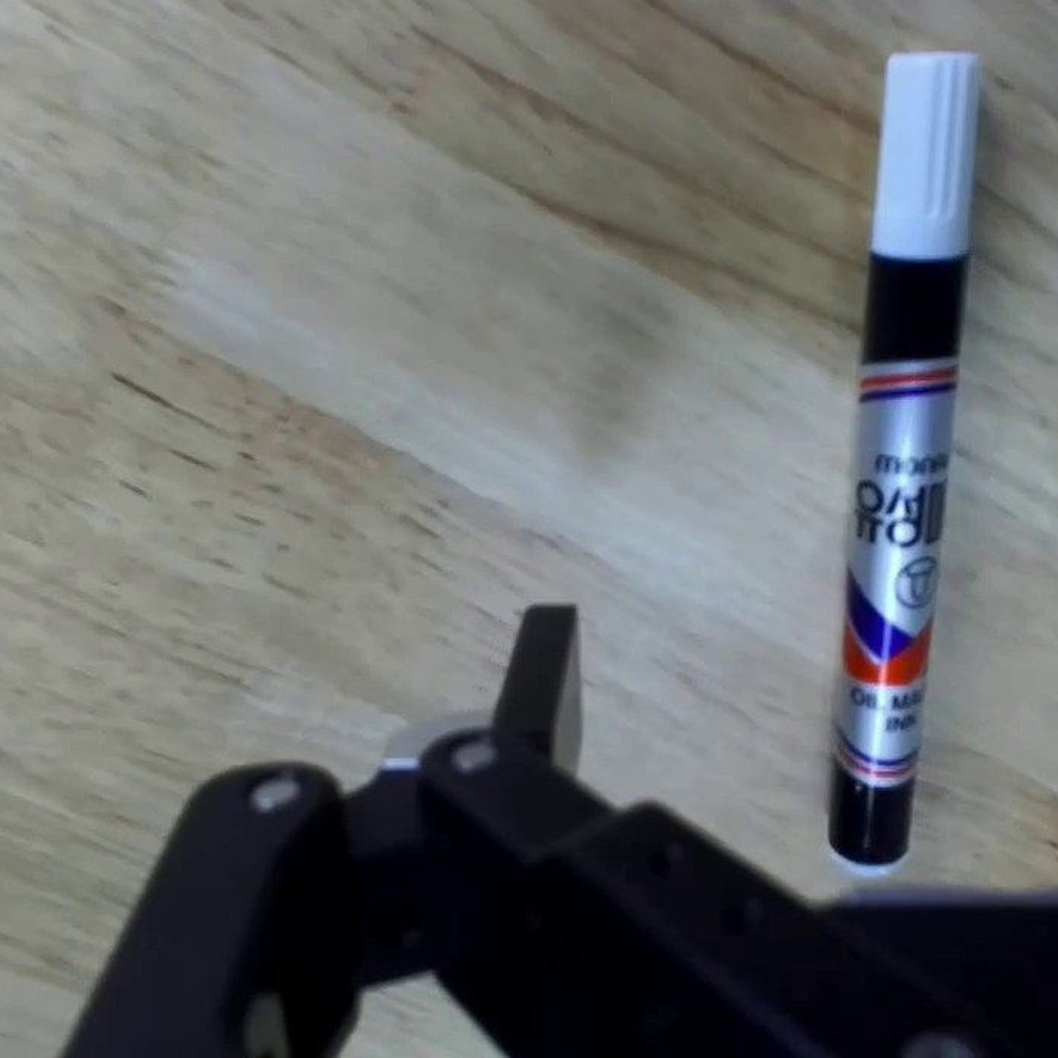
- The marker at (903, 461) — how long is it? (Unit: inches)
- About 5.6 in.
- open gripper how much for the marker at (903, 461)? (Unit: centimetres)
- About 1.5 cm.
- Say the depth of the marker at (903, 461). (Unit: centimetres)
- About 17.9 cm.
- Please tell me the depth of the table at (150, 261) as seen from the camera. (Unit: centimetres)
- About 18.7 cm.
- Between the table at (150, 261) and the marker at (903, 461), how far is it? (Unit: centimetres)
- About 12.8 cm.
